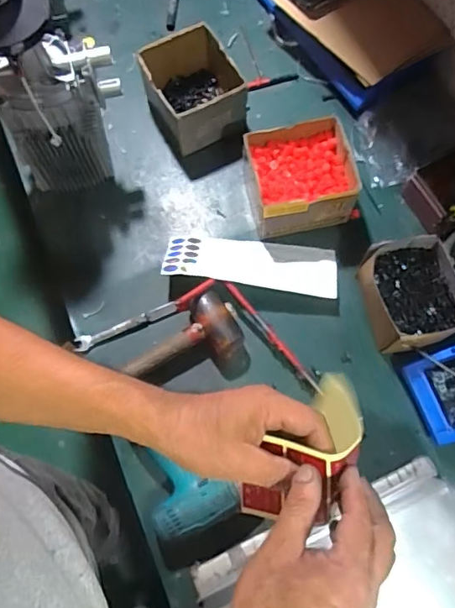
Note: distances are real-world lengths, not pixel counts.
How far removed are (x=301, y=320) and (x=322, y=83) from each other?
1.447 ft

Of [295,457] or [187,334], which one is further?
[187,334]

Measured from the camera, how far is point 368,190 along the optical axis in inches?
32.58

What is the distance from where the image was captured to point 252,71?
0.907 metres

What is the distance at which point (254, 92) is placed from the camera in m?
0.884

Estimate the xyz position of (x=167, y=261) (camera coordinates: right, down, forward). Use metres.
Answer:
(-0.091, -0.064, 0.755)

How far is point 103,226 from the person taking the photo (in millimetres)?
806

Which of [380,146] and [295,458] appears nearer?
[295,458]

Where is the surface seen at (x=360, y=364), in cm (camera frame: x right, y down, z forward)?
(19.8, 9.1, 74.4)

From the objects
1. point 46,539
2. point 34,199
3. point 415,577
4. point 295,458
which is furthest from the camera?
point 34,199

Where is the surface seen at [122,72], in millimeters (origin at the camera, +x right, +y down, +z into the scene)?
(-198, -434, 931)

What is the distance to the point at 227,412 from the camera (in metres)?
0.382

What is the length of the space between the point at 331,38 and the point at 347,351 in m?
0.526

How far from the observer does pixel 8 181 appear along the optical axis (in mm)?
1590

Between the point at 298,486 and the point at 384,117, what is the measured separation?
68.3 centimetres

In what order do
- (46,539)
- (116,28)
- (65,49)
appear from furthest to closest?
(116,28) → (65,49) → (46,539)

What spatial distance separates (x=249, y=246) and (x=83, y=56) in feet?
1.155

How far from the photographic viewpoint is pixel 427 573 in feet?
1.537

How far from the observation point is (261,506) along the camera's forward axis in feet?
1.387

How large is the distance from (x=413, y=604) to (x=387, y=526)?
0.158 metres

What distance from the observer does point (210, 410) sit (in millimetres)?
386

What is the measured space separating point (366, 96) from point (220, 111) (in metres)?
0.242

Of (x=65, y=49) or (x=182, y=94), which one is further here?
(x=182, y=94)
